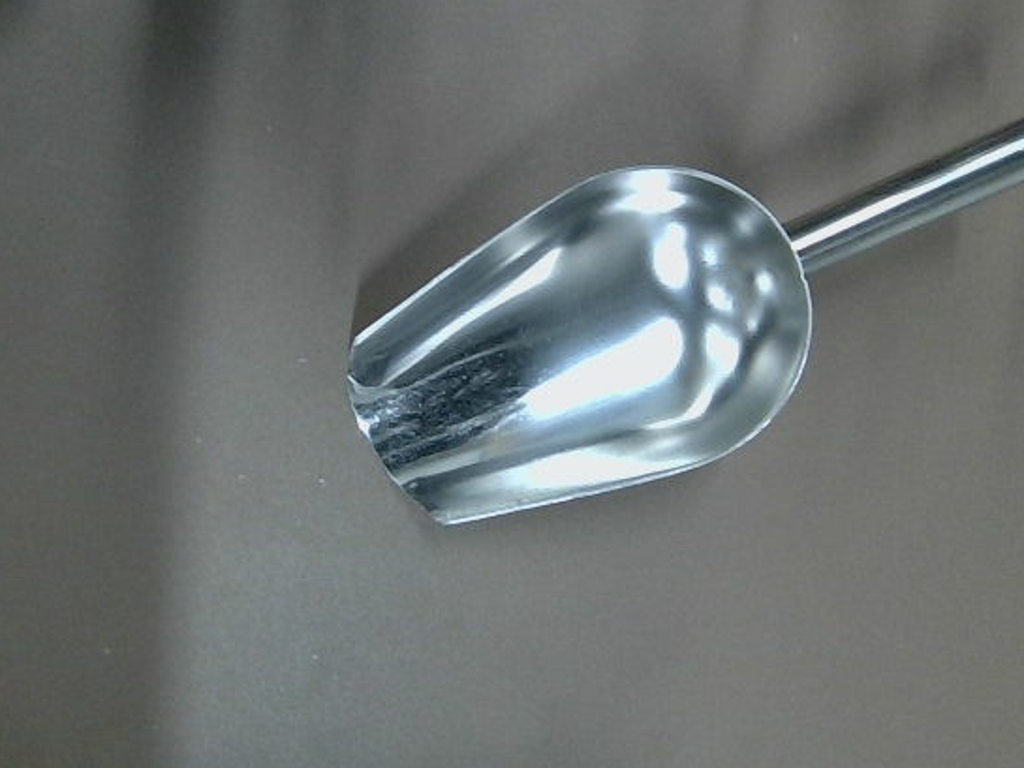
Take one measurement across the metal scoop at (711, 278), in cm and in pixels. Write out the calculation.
Actual size ~ 8.6 cm
Edges: (684, 169), (751, 437)
Size in pixels = sqrt((751 - 684)**2 + (437 - 169)**2) = 276 px
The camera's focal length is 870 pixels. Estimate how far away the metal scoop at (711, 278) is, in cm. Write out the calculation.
Distance = focal length * actual size / size in pixels = 870 * 8.6 / 276 = 27.1 cm
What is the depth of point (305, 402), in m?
0.293
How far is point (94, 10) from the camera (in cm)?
27.1
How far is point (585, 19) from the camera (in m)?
0.289
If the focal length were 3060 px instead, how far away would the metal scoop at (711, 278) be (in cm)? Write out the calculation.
Distance = focal length * actual size / size in pixels = 3060 * 8.6 / 276 = 95.3 cm
